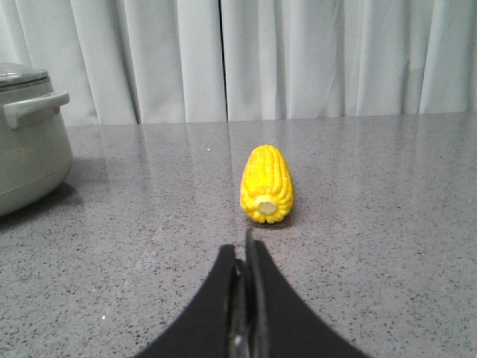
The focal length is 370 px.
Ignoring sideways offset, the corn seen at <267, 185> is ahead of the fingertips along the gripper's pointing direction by 214 mm.
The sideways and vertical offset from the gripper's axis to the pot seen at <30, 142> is 220 mm left and 38 mm down.
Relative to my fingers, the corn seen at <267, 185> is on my right.
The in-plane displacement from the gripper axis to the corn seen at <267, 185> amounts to 25 mm right and 61 mm down.
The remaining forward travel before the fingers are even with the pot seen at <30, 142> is 273 mm.
